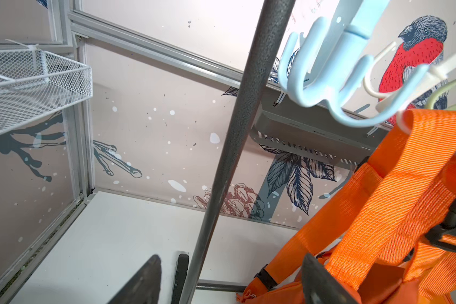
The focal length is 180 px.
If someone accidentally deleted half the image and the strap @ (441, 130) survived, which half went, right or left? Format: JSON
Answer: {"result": "left"}
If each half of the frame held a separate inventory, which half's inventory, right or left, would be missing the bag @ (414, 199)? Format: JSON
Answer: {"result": "left"}
